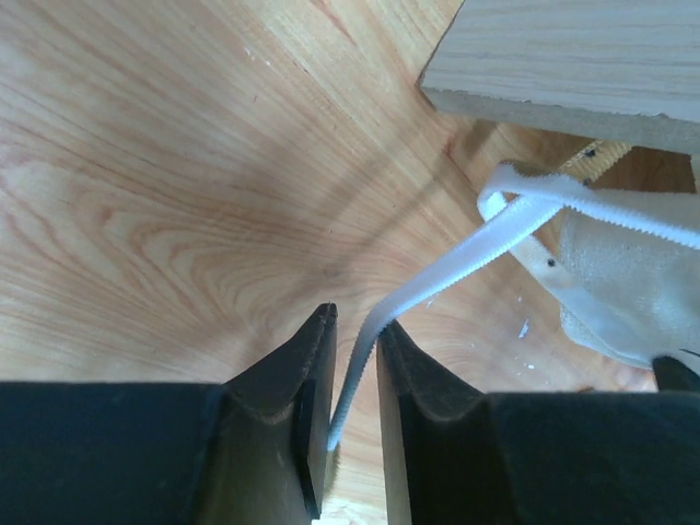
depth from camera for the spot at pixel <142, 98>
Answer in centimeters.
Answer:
The camera is 10.4 cm from the spot at pixel <142, 98>.
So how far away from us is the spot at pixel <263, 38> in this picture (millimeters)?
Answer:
I'd estimate 114 mm.
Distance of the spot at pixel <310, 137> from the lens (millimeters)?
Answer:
Approximately 133 mm.
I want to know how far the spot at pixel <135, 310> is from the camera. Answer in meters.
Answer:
It's roughly 0.122 m from the lens.
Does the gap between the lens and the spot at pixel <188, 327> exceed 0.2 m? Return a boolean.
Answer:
False
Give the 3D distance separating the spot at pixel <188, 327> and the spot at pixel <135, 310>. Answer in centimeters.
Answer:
About 1.7 cm.
